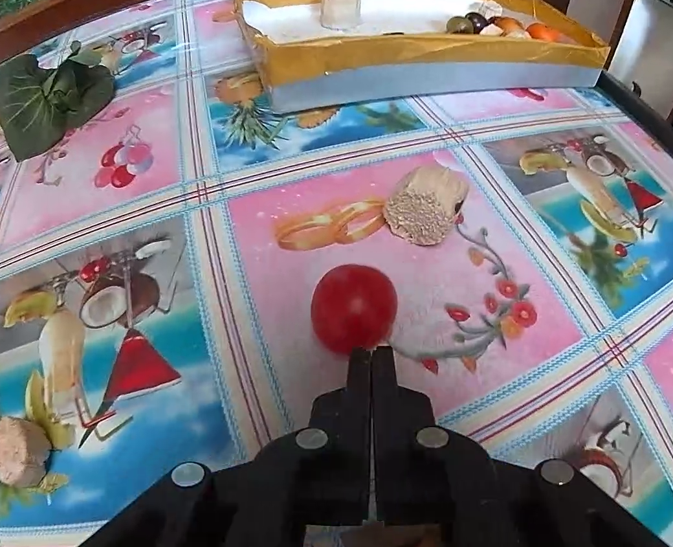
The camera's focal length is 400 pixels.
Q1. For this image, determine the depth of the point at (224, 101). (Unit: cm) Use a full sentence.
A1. The distance between the lens and the point at (224, 101) is 24.3 centimetres.

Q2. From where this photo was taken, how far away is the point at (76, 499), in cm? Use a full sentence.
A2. In this image, the depth of the point at (76, 499) is roughly 10.9 centimetres.

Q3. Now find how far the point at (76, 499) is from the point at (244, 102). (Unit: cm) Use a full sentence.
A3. A string stretched from the point at (244, 102) to the point at (76, 499) would measure 24.1 centimetres.

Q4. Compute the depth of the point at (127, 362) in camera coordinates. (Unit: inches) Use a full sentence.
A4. The point at (127, 362) is at a depth of 5.6 inches.

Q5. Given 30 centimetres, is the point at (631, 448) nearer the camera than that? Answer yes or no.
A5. Yes

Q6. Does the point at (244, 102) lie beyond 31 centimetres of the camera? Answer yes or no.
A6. No

